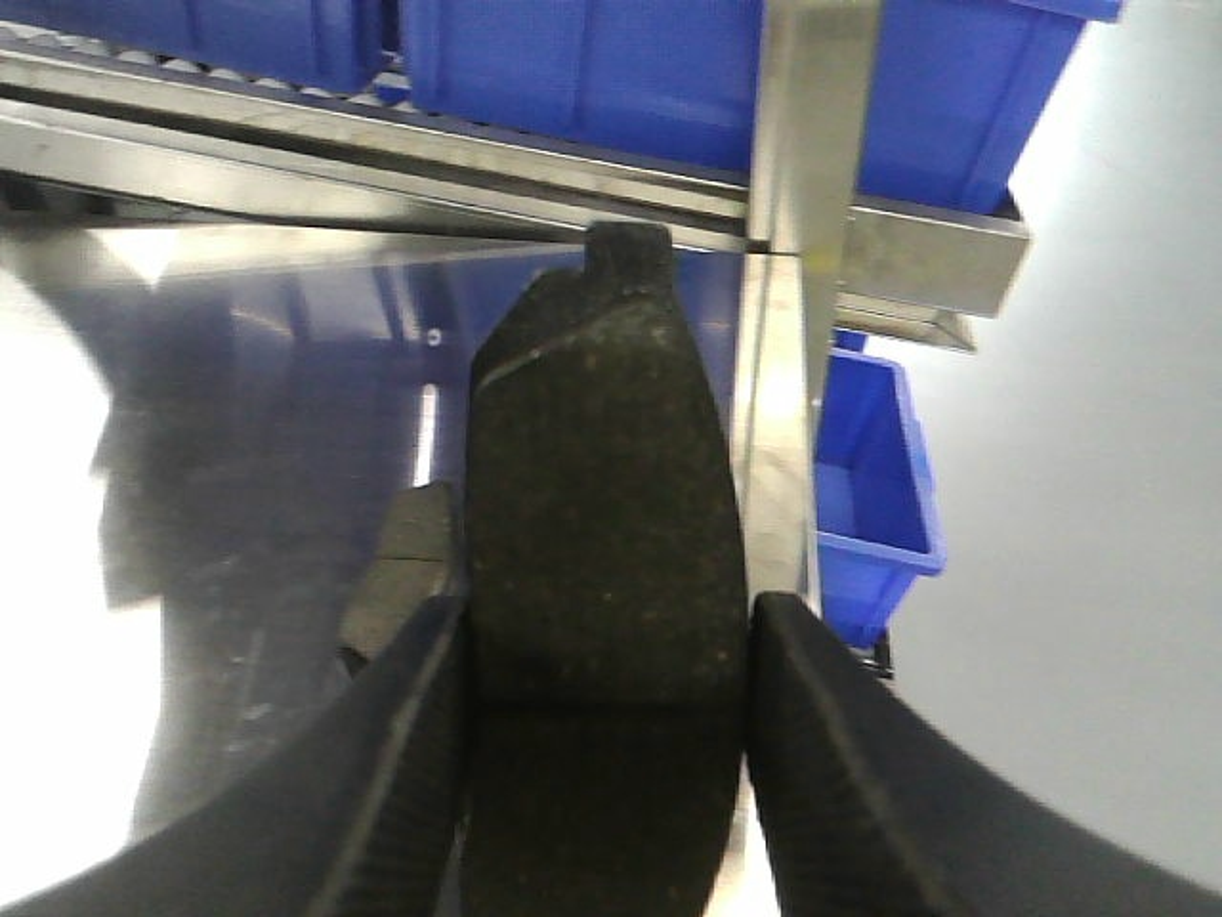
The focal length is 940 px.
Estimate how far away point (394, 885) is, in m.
0.080
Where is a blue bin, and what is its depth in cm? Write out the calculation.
Pixel: (860, 501)
Endpoints: (874, 358), (883, 630)
Span in the image = √((883 - 874)² + (630 - 358)²) = 272 px
Actual span ≈ 37.1 cm
Depth = focal length × actual span / span in the image = 940 × 37.1 / 272 = 128.2 cm
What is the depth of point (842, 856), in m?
0.080
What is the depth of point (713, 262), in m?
0.627
